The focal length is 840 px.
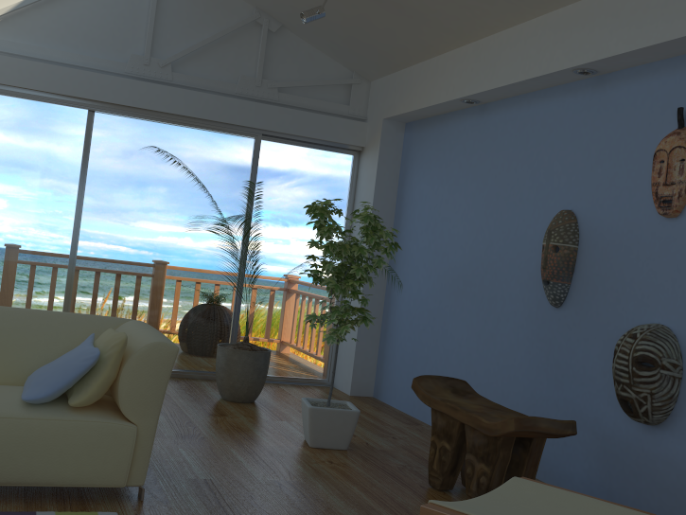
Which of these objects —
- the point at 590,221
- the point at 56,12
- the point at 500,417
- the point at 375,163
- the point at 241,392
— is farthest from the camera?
the point at 375,163

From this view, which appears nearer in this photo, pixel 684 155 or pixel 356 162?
pixel 684 155

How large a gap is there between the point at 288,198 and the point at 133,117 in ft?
4.50

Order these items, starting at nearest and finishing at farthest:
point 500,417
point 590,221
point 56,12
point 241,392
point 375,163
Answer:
point 500,417, point 590,221, point 241,392, point 56,12, point 375,163

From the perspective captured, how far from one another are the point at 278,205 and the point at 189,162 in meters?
0.81

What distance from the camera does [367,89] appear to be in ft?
22.8

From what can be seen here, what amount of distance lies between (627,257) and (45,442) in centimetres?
278

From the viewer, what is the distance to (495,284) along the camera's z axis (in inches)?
205

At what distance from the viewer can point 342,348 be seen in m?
6.89

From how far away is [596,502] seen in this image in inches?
101

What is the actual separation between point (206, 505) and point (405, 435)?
215cm

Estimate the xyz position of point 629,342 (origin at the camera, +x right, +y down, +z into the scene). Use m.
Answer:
(1.30, 0.38, 3.82)

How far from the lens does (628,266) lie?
4110 millimetres

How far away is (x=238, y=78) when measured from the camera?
660cm

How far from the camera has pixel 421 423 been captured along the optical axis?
5.81 metres

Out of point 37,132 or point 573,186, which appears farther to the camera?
point 37,132

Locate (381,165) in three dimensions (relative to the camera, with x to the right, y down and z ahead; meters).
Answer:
(0.31, -0.73, 6.64)

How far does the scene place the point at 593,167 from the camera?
14.6 feet

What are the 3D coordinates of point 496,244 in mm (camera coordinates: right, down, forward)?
(958, -80, 5253)

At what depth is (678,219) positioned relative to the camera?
12.6 feet

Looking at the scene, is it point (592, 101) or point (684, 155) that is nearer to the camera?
point (684, 155)

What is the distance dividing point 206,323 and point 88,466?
335 centimetres

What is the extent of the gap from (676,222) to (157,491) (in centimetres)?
259
